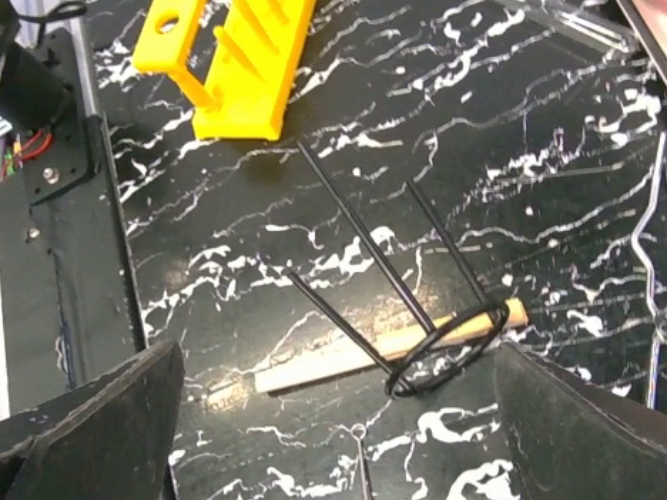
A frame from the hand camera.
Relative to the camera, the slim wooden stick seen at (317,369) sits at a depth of 35.6 cm.
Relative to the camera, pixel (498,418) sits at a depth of 31.8 cm.
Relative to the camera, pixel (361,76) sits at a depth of 44.6 cm.
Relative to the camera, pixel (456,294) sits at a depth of 35.5 cm.
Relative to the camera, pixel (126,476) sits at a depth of 10.8 cm.
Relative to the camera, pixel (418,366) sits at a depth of 34.5 cm.
